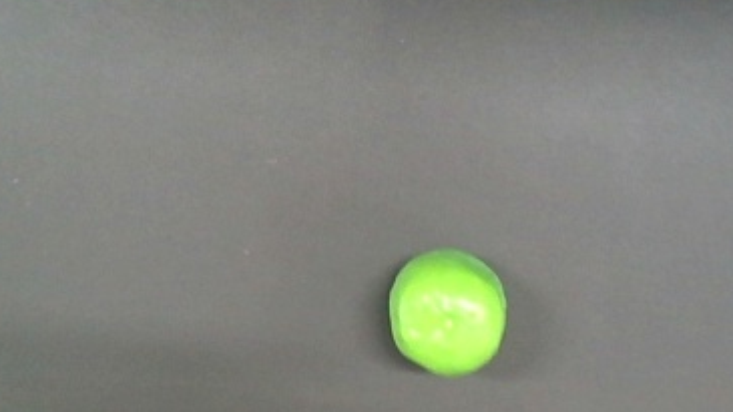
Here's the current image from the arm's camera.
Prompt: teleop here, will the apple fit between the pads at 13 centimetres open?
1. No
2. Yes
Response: 2

